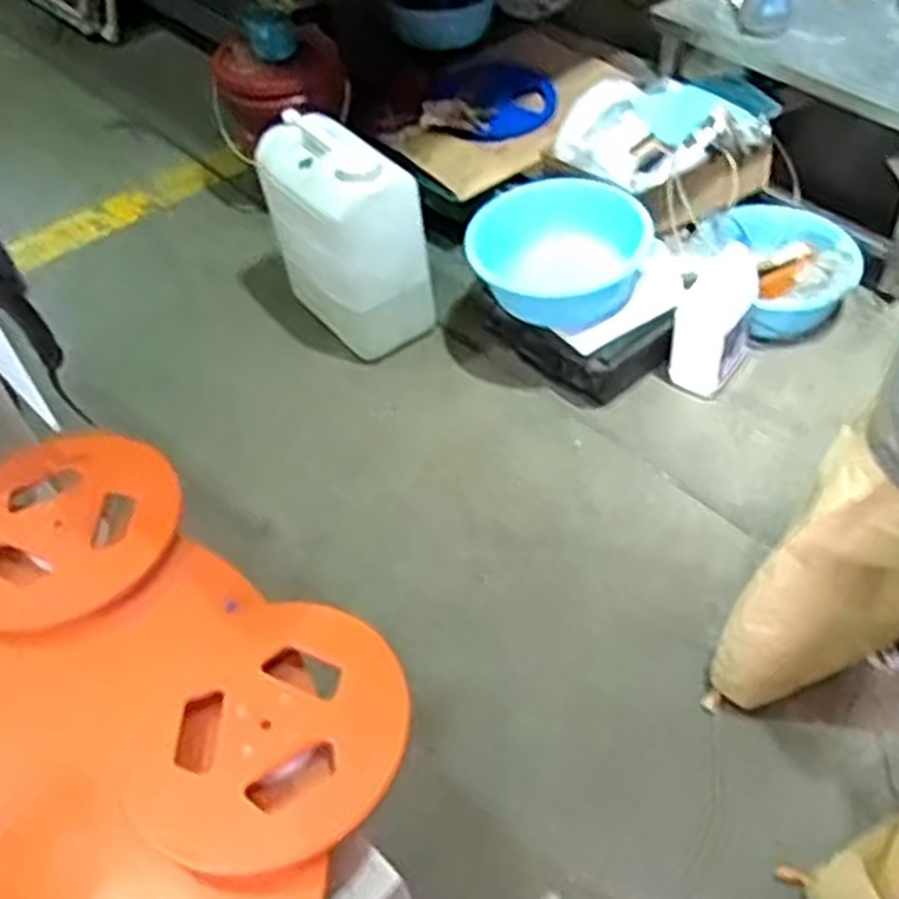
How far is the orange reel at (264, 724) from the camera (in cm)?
93.7
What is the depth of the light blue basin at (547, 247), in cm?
188.7
